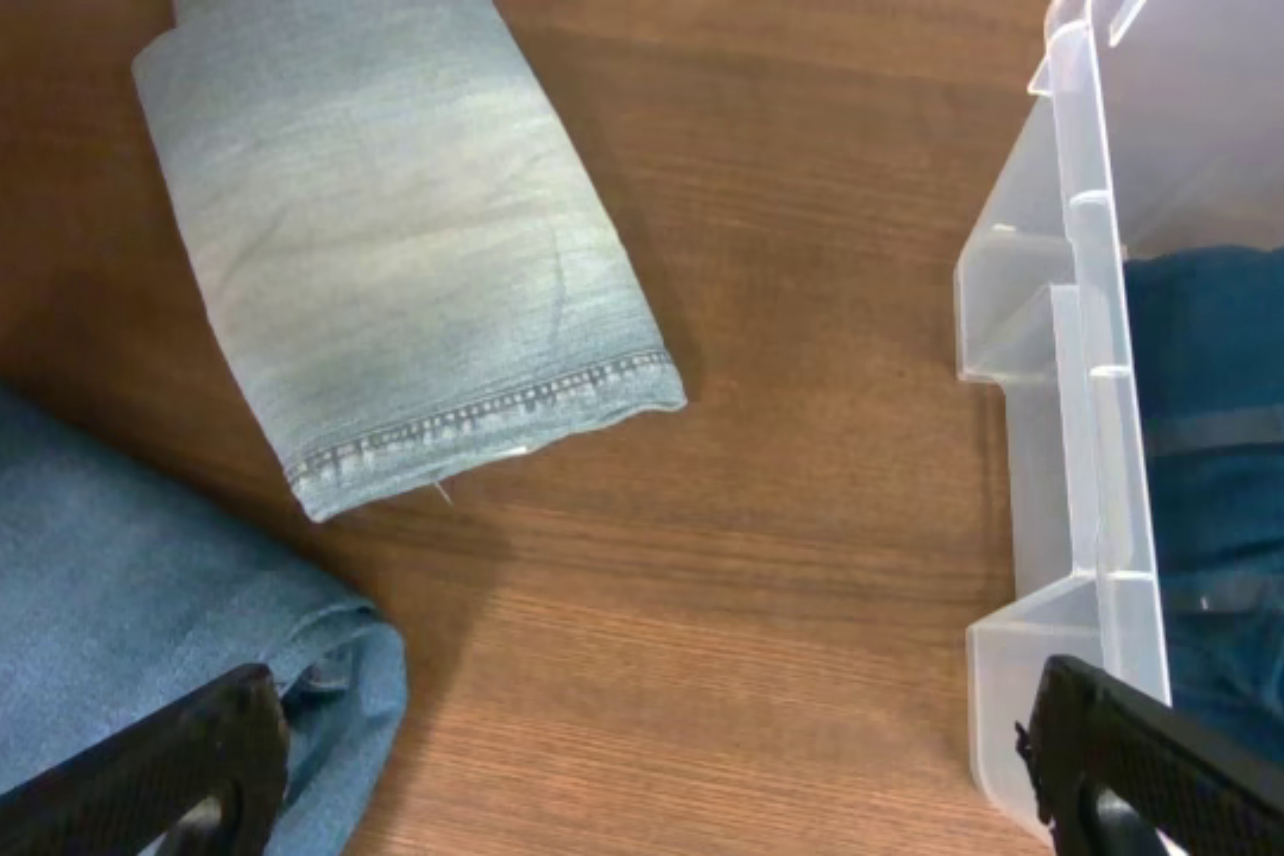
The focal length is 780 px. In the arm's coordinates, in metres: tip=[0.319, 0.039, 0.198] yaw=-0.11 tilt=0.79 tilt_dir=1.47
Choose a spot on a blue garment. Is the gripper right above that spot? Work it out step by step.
Blue garment: at (96, 593)
Going straight down, the gripper lands at: (665, 702)
Offset right in the image ≈ -0.185 m
Offset up in the image ≈ 0.032 m
Image right, in the arm's axes = (cos(yaw), sin(yaw)) = (cos(-0.11), sin(-0.11)) = (0.994, -0.110)
Image up, in the arm's axes = (-sin(yaw), cos(yaw)) = (0.110, 0.994)
Move = offset right × image right + offset up × image up = -0.185 × (0.994, -0.110) + 0.032 × (0.110, 0.994) = (-0.180, 0.052) m
Goal = tip + move = (0.319, 0.039) + (-0.180, 0.052) = (0.139, 0.091) m
Length of the move = √((-0.180)² + 0.052²) = 0.187 m
Lined up (within 0.02 m)? 0.187 ≥ 0.02, so no
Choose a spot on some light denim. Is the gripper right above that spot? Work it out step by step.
Light denim: at (438, 336)
Going straight down, the gripper lands at: (665, 702)
Offset right in the image ≈ -0.087 m
Offset up in the image ≈ 0.131 m
Image right, in the arm's axes = (cos(yaw), sin(yaw)) = (cos(-0.11), sin(-0.11)) = (0.994, -0.110)
Image up, in the arm's axes = (-sin(yaw), cos(yaw)) = (0.110, 0.994)
Move = offset right × image right + offset up × image up = -0.087 × (0.994, -0.110) + 0.131 × (0.110, 0.994) = (-0.072, 0.140) m
Goal = tip + move = (0.319, 0.039) + (-0.072, 0.140) = (0.247, 0.179) m
Length of the move = √((-0.072)² + 0.140²) = 0.157 m
Lined up (within 0.02 m)? 0.157 ≥ 0.02, so no
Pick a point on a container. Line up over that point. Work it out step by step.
Container: at (1225, 122)
Going straight down, the gripper lands at: (665, 702)
Offset right in the image ≈ 0.202 m
Offset up in the image ≈ 0.200 m
Image right, in the arm's axes = (cos(yaw), sin(yaw)) = (cos(-0.11), sin(-0.11)) = (0.994, -0.110)
Image up, in the arm's axes = (-sin(yaw), cos(yaw)) = (0.110, 0.994)
Move = offset right × image right + offset up × image up = 0.202 × (0.994, -0.110) + 0.200 × (0.110, 0.994) = (0.223, 0.177) m
Goal = tip + move = (0.319, 0.039) + (0.223, 0.177) = (0.542, 0.216) m
Length of the move = √(0.223² + 0.177²) = 0.285 m
Lined up to begin with (within 0.02 m)? 0.285 ≥ 0.02, so no
